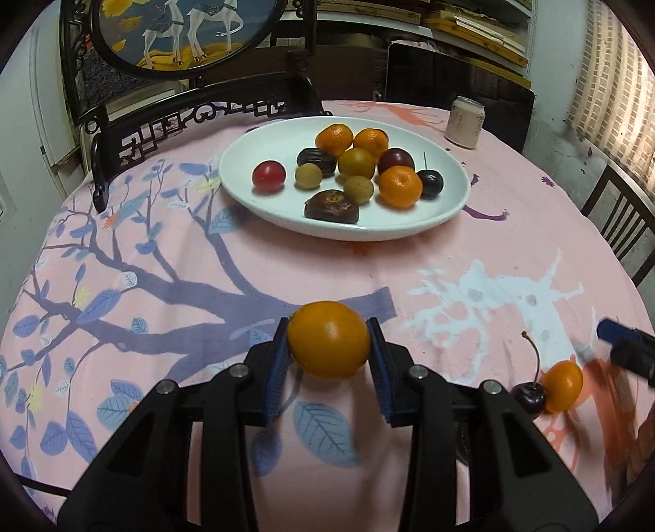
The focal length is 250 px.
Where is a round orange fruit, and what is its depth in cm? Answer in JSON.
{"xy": [328, 340], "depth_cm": 9.5}
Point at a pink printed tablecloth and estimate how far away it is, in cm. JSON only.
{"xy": [205, 266], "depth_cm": 17.2}
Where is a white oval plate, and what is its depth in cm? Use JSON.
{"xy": [409, 227], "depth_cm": 15.7}
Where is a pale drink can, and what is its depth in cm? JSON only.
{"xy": [465, 123], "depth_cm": 34.3}
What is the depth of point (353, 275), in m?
0.175
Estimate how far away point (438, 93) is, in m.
1.741
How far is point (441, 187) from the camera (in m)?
0.220
